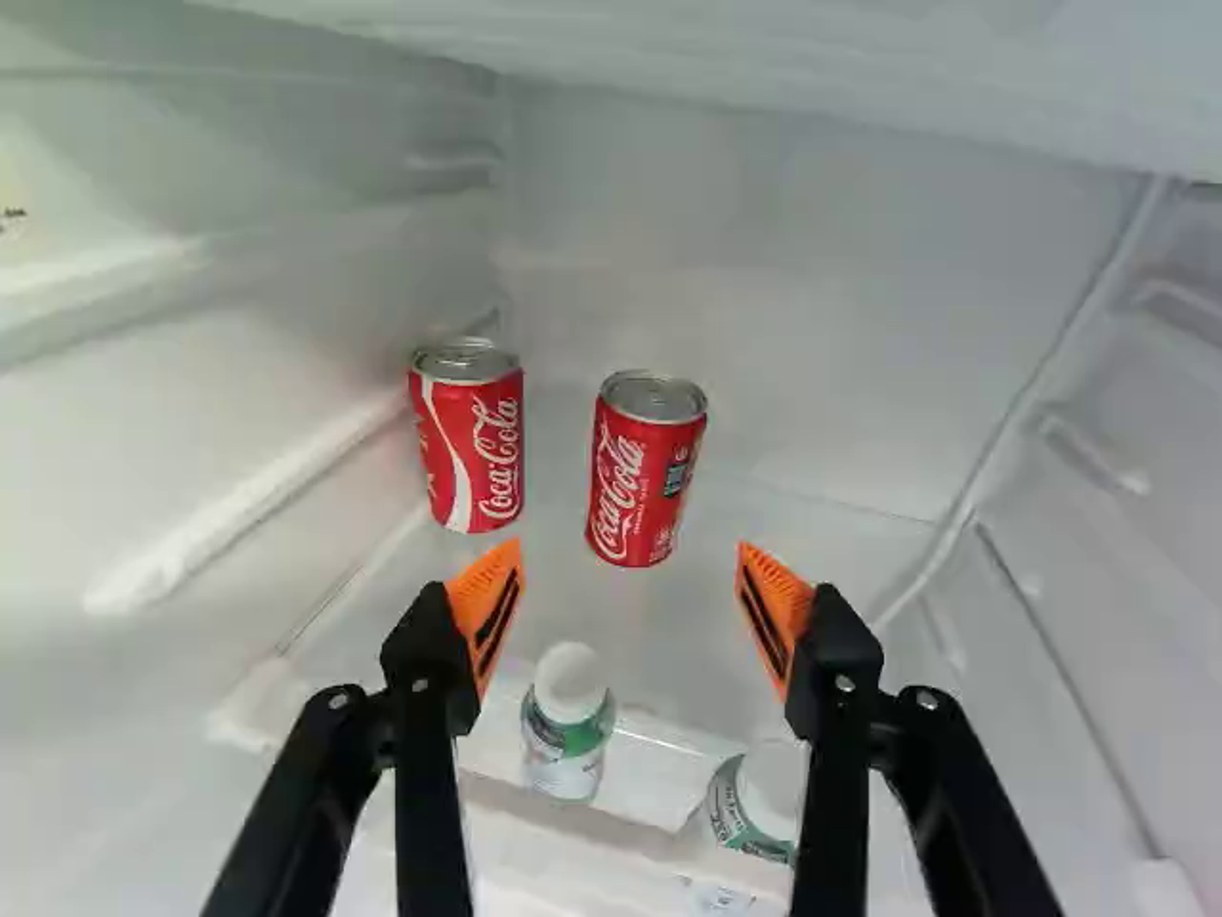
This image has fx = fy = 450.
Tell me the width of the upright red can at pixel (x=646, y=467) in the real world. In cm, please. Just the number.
5.6
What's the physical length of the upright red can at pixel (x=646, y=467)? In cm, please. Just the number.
11.0
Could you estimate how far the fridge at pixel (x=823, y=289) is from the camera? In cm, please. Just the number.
28.4
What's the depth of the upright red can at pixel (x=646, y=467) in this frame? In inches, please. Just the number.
9.2
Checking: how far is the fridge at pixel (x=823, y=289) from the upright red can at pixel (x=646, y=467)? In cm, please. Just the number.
16.9
